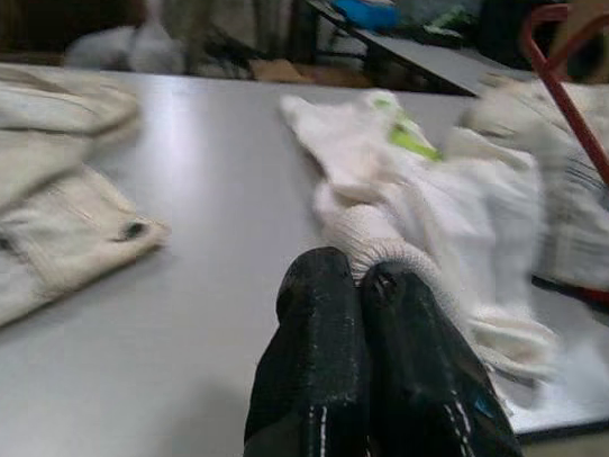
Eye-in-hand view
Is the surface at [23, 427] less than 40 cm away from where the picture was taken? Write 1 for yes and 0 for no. 1
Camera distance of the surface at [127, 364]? About 25.2 cm
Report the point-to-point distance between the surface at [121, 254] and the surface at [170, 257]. About 3.8 cm
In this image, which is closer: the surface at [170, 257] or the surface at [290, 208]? The surface at [170, 257]
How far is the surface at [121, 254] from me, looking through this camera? About 30.8 cm
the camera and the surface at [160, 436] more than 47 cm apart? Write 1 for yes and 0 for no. 0
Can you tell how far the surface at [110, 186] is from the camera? About 38.0 cm
